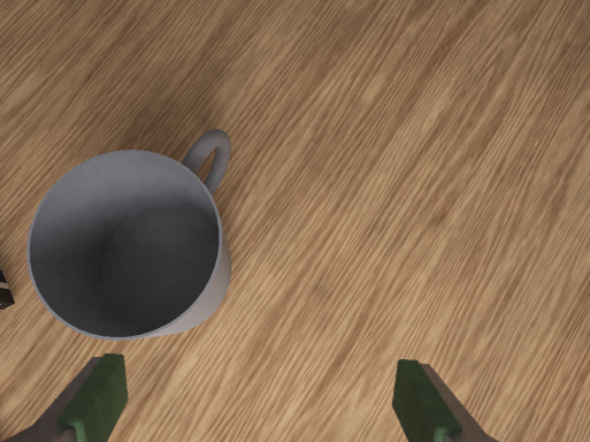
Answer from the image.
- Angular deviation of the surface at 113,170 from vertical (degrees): 2 degrees
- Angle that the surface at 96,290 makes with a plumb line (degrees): 2 degrees
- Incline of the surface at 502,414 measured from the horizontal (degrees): 0 degrees
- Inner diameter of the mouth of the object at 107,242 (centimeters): 9.3 cm
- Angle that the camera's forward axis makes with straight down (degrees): 17 degrees
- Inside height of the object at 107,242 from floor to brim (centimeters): 8.0 cm
